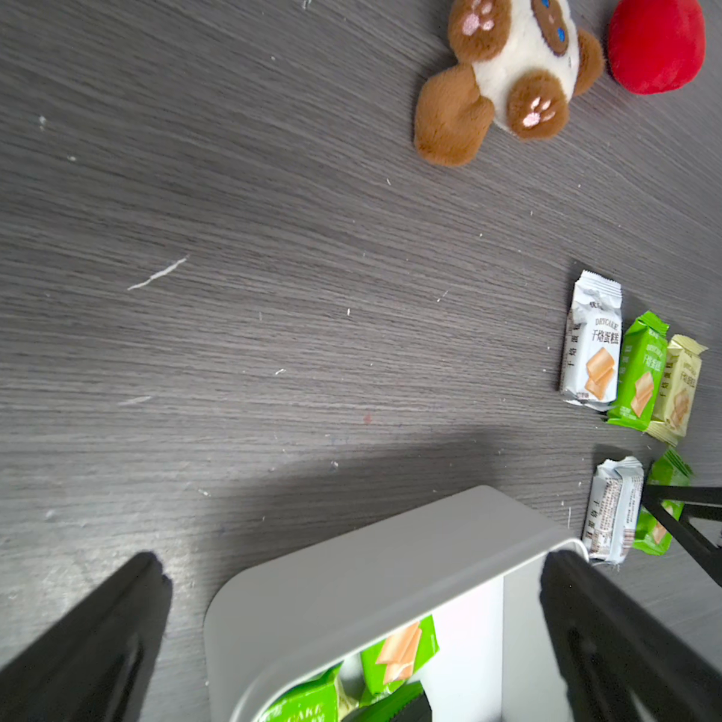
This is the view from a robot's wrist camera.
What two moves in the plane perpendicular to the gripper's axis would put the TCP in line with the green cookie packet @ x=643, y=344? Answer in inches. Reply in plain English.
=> The alignment correction needed for the green cookie packet @ x=643, y=344 in gripper coordinates is 8.8 in right and 1.7 in down.
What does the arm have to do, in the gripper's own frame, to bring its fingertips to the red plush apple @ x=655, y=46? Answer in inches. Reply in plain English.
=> In the tool frame, the offset from the fingertips to the red plush apple @ x=655, y=46 is 7.7 in right, 5.3 in up and 9.5 in forward.
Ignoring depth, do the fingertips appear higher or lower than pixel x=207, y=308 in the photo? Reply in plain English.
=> In the photo, the fingertips appear lower than pixel x=207, y=308.
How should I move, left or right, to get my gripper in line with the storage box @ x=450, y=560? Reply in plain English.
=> Measured against the claw, the storage box @ x=450, y=560 lies right.
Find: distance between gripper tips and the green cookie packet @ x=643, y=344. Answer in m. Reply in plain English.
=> The separation between the fingertips and the green cookie packet @ x=643, y=344 measures 0.306 m.
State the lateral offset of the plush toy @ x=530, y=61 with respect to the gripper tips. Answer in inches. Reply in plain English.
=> With respect to the gripper tips, the lateral displacement of the plush toy @ x=530, y=61 is 3.5 in right.
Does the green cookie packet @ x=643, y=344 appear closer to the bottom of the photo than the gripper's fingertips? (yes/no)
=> No.
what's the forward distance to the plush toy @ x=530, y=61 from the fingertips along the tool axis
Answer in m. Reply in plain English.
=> Looking down the gripper's axis, the fingertips are behind the plush toy @ x=530, y=61 by 0.163 m.
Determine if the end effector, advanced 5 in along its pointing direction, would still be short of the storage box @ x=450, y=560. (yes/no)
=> no
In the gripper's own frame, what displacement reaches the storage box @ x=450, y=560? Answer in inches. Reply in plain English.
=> The hand-frame displacement from the fingertips to the storage box @ x=450, y=560 is 1.9 in right, 2.8 in down and 2.3 in forward.
